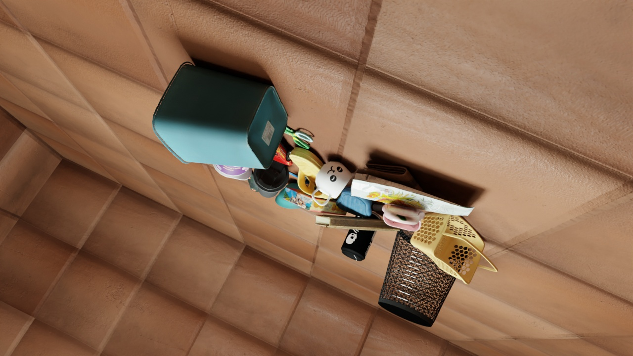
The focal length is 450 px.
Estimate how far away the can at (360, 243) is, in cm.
141.2
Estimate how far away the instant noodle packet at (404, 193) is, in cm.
105.2
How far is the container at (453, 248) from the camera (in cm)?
115.2
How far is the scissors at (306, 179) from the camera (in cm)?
140.1
